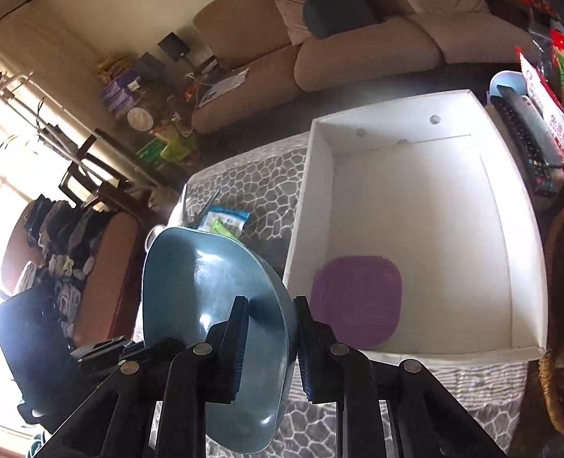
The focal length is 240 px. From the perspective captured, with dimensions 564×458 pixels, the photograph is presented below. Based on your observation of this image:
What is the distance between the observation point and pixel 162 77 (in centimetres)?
151.3

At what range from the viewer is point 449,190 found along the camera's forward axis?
1.092 feet

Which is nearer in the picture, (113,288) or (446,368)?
(446,368)

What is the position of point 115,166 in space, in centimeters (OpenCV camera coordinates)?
(-126.9, -49.6, 151.9)

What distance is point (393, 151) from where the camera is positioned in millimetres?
425

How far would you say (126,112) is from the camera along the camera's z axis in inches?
57.68

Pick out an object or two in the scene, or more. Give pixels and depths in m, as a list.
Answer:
- bowl [211, 289]: 0.147 m
- purple lid [356, 301]: 0.307 m

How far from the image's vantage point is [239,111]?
1.045m

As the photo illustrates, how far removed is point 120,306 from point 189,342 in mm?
1009

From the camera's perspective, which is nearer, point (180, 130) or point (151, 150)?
point (180, 130)

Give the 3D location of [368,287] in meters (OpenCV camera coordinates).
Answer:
(0.117, 0.078, 0.308)

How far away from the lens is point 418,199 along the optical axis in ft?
1.177

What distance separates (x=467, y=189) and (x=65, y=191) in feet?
6.171

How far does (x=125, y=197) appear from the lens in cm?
100.2

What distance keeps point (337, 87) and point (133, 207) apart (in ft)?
3.552

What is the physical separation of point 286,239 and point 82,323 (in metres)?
1.002

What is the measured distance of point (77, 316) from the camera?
2.444 ft

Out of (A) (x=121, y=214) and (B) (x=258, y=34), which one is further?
(B) (x=258, y=34)
